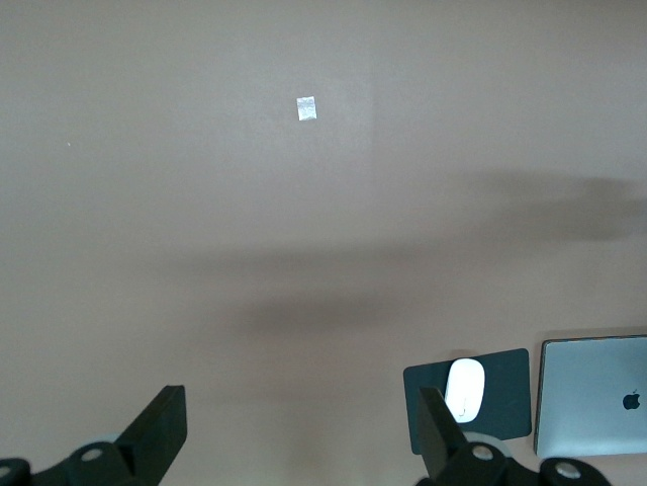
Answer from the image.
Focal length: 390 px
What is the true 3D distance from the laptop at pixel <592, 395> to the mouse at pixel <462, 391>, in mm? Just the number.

228

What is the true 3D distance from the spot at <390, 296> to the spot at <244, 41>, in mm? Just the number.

415

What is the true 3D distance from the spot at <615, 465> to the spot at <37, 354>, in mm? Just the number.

974

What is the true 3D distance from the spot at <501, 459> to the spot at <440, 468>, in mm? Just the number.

22

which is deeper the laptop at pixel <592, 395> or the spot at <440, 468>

laptop at pixel <592, 395>

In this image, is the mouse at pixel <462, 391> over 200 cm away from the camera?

No

